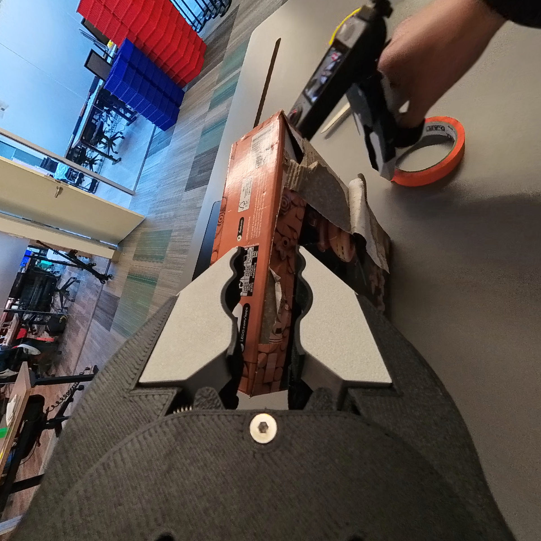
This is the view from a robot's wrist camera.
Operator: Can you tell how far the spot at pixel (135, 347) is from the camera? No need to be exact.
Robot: 7 cm.
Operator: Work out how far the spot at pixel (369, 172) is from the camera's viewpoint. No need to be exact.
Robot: 40 cm.
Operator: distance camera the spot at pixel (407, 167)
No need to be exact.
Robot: 36 cm.
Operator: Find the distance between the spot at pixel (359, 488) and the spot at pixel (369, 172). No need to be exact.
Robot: 44 cm.
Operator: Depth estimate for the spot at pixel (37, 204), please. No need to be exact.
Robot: 267 cm.
